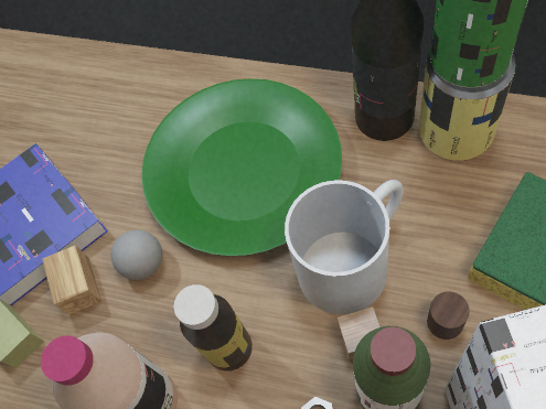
Would you say pixel 140,261 lies more than 10 in from where the camera is?
a. Yes b. No
Answer: a. Yes
Which is further off, the sponge at 533,243 or the plate at 237,164?
a. the sponge b. the plate
Answer: b. the plate
Is the block at 71,280 in excess of 10 in from the lens?
a. Yes b. No
Answer: a. Yes
At what distance from the camera does pixel 379,369 appear?
a. 9.4 in b. 5.2 in c. 17.1 in d. 2.9 in
Answer: c. 17.1 in
Find which of pixel 329,60 and pixel 354,327 lies farther from the camera.
a. pixel 329,60 b. pixel 354,327
Answer: a. pixel 329,60
How far does the camera sit from pixel 52,214?
a. 25.4 in b. 37.4 in
Answer: a. 25.4 in
camera to pixel 277,223 distance pls
a. 41.0 in b. 24.6 in
Answer: b. 24.6 in
Estimate the camera's range to pixel 271,117.
a. 75.5 in b. 26.9 in c. 45.0 in
Answer: b. 26.9 in
